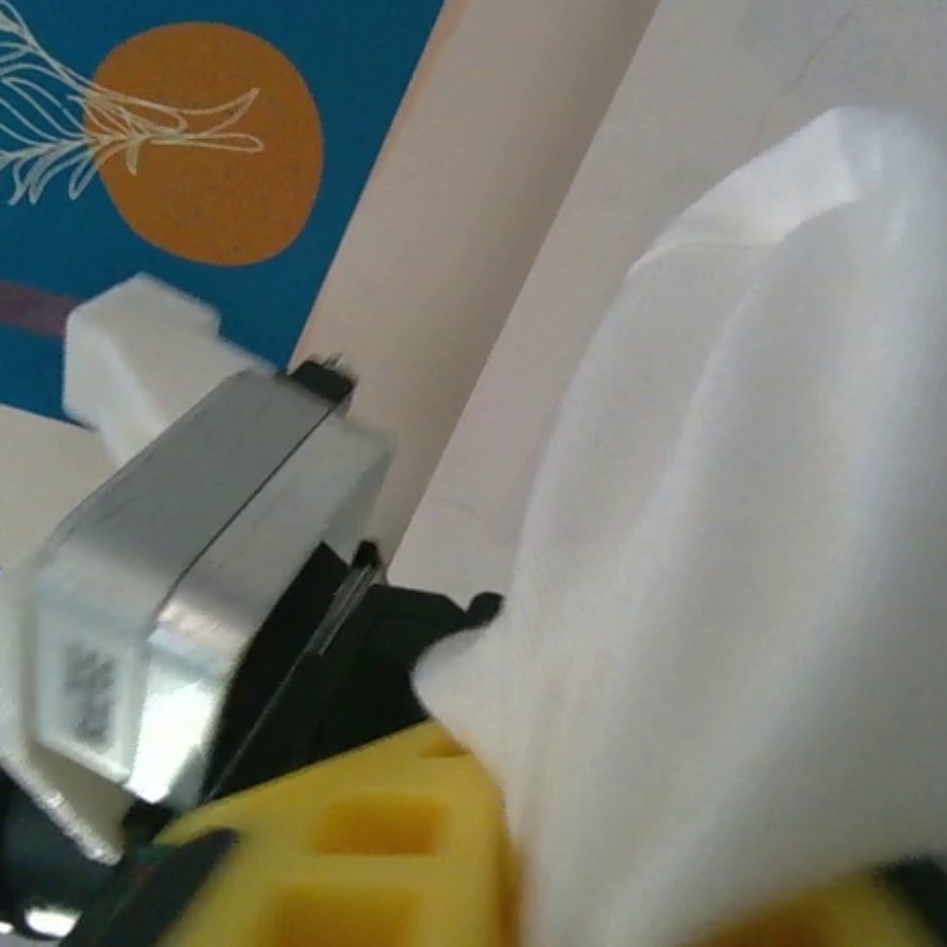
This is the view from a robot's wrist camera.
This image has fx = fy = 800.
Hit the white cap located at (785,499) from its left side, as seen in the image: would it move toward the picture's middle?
no

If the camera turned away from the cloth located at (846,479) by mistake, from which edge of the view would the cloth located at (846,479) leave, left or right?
right

